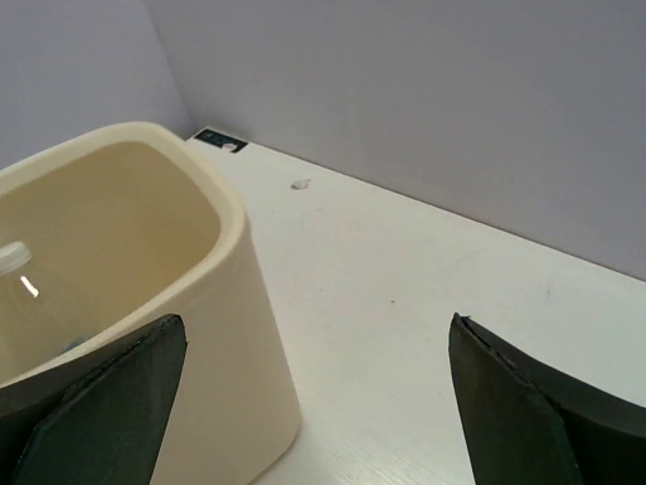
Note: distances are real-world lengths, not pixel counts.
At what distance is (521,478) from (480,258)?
0.525 m

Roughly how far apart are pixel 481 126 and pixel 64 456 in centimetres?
54.3

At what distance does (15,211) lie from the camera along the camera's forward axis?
1.231 ft

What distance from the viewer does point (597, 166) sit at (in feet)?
1.616

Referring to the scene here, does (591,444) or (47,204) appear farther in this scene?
(47,204)

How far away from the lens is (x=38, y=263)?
0.401 meters

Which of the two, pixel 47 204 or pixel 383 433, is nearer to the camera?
pixel 47 204

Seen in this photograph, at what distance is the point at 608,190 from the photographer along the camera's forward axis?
499mm

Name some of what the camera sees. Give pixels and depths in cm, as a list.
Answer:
- capped bottle (4, 257): 37.7 cm

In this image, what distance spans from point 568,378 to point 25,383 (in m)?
0.105

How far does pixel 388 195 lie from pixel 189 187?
39.6 centimetres

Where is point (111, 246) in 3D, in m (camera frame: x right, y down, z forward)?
(-0.184, 0.004, 0.435)

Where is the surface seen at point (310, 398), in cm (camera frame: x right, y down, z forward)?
(-1.3, 15.9, 49.3)

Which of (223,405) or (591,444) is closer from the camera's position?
(591,444)

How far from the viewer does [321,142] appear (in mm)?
740

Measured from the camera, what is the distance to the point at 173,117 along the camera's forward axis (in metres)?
0.900

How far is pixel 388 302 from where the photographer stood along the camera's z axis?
0.565 meters

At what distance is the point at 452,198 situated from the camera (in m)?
0.641
